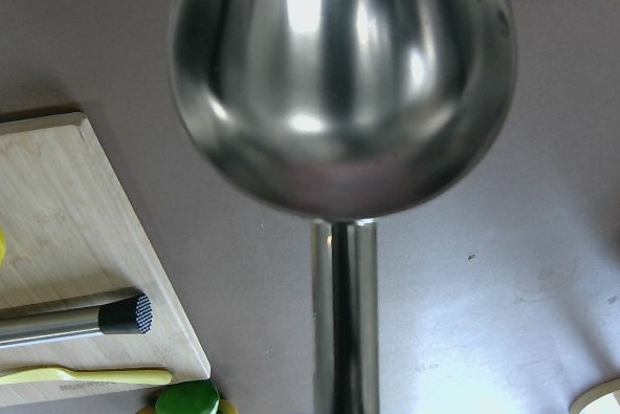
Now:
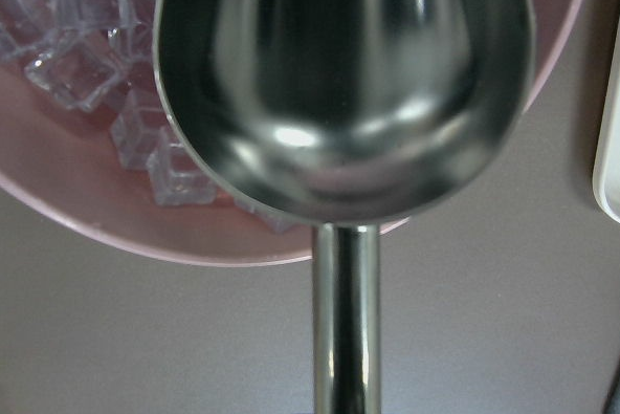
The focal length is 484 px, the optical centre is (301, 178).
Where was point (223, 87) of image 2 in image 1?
moved
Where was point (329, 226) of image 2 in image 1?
moved
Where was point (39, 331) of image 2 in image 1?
[118, 50]
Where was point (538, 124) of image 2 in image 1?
out of view
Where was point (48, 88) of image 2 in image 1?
out of view
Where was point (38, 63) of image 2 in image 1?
out of view
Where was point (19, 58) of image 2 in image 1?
out of view
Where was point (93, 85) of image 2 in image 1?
out of view
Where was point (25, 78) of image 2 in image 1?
out of view
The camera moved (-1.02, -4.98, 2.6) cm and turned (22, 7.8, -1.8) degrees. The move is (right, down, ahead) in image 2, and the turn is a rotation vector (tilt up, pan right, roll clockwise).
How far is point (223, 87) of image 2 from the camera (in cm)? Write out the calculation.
In image 1: it moved, so can't triangulate
Estimated depth ≈ 10.6 cm
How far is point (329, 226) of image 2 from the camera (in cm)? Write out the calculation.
In image 1: it moved, so can't triangulate
Estimated depth ≈ 10.6 cm
